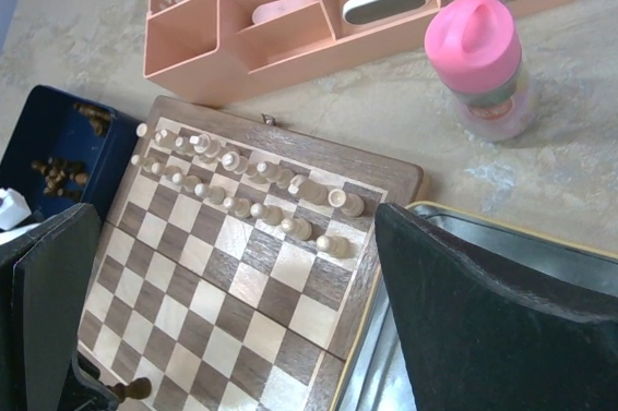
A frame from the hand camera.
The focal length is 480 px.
Query: Does aligning the hand with the pink-lidded jar involve moving right?
Result: yep
Query: Need to know: does aligning with the board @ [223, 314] require a leftward move of the jaws?
Result: yep
Query: how far in front of the tool tip is the pink-lidded jar, along the approach
Measure in cm. Digits only.
Result: 10.6
Query: What's the distance from my viewpoint to the board? Measure in cm. Digits only.
Result: 38.5
